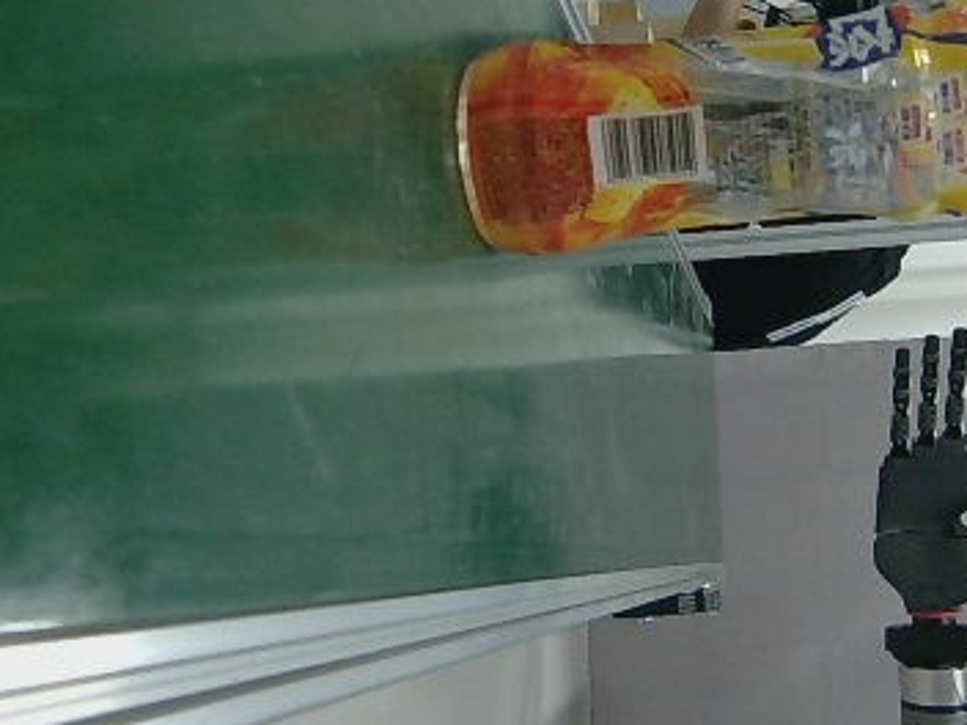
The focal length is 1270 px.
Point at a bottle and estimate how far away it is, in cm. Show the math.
Pixel: (633, 157)
Edges: (834, 19), (851, 213)
Size in pixels = √((851 − 834)² + (213 − 19)²) = 195 px
Physical size ≈ 6.4 cm
Depth = focal length × physical size / size in pixels = 1270 × 6.4 / 195 = 41.7 cm
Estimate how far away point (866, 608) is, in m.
1.57
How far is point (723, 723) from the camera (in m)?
1.58
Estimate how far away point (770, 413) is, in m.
1.64
